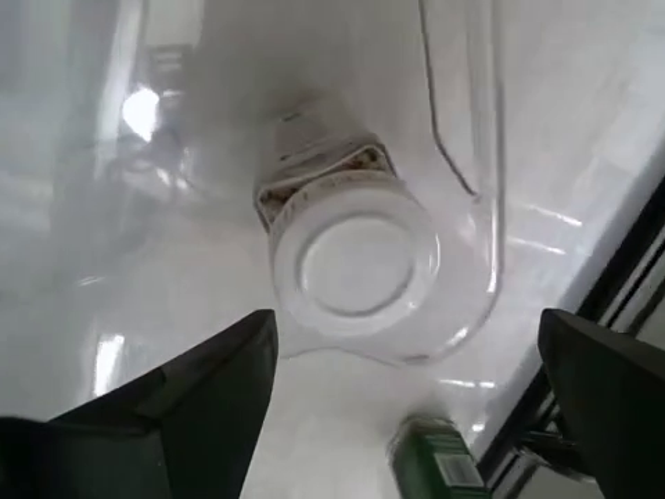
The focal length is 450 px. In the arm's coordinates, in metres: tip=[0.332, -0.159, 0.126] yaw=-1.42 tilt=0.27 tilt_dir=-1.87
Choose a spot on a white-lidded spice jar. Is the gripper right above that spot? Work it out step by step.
White-lidded spice jar: at (351, 257)
Going straight down, the gripper lands at: (411, 311)
Gap right in the image ~ -0.015 m
Gap up in the image ~ 0.016 m
Image right, in the arm's axes = (cos(yaw), sin(yaw)) = (cos(-1.42), sin(-1.42)) = (0.150, -0.989)
Image up, in the arm's axes = (-sin(yaw), cos(yaw)) = (0.989, 0.150)
Move = gap right * image right + gap up * image up = -0.015 * (0.150, -0.989) + 0.016 * (0.989, 0.150) = (0.014, 0.017) m
New position = tip + move = (0.332, -0.159) + (0.014, 0.017) = (0.346, -0.142) m
Distance to move = sqrt(0.014**2 + 0.017**2) = 0.022 m
Lined up (within 0.02 m)? 0.022 >= 0.02, so no
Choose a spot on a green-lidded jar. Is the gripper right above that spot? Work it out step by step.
Green-lidded jar: at (435, 458)
Going straight down, the gripper lands at: (411, 311)
Gap right in the image ~ 0.052 m
Gap up in the image ~ -0.181 m
Image right, in the arm's axes = (cos(yaw), sin(yaw)) = (cos(-1.42), sin(-1.42)) = (0.150, -0.989)
Image up, in the arm's axes = (-sin(yaw), cos(yaw)) = (0.989, 0.150)
Move = gap right * image right + gap up * image up = 0.052 * (0.150, -0.989) + (-0.181) * (0.989, 0.150) = (-0.171, -0.079) m
New position = tip + move = (0.332, -0.159) + (-0.171, -0.079) = (0.161, -0.238) m
Distance to move = sqrt((-0.171)**2 + (-0.079)**2) = 0.188 m
Lined up (within 0.02 m)? 0.188 >= 0.02, so no
